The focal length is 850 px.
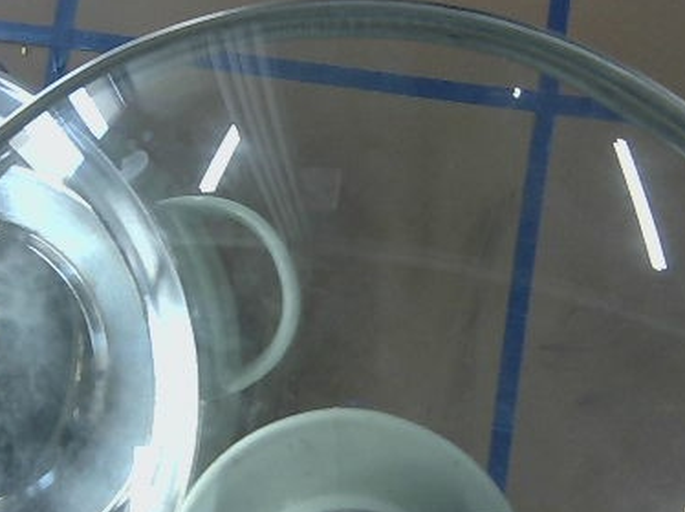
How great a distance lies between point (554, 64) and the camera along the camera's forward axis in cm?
21.4

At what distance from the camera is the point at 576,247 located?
40.4 cm

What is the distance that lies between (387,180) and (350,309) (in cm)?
6.3

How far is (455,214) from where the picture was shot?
1.331 ft

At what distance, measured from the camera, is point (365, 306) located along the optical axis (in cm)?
38.1

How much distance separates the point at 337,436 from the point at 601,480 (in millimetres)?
293

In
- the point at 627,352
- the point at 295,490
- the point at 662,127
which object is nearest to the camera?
the point at 295,490

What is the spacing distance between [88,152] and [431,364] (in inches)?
8.91

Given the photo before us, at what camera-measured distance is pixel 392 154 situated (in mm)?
392

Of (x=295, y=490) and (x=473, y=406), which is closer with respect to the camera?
(x=295, y=490)

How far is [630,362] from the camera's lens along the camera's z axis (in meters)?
0.408

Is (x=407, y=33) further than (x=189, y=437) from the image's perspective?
No

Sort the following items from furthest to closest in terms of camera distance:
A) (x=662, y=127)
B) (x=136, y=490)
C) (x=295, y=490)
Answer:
1. (x=136, y=490)
2. (x=662, y=127)
3. (x=295, y=490)

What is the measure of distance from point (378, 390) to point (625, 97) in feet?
0.691

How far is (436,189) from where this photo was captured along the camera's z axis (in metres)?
0.402

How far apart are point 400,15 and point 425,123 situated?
0.614ft

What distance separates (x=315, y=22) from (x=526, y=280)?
0.228 metres

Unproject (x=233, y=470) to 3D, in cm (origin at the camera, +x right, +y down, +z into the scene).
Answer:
(-2.0, 4.0, 15.6)

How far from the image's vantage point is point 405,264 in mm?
397

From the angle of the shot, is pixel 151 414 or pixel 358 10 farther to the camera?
pixel 151 414

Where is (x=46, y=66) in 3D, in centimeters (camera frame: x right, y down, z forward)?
(-14.8, -9.5, 41.4)

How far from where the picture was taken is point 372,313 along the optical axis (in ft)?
1.266

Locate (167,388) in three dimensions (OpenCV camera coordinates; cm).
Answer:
(-5.7, 4.3, 27.2)
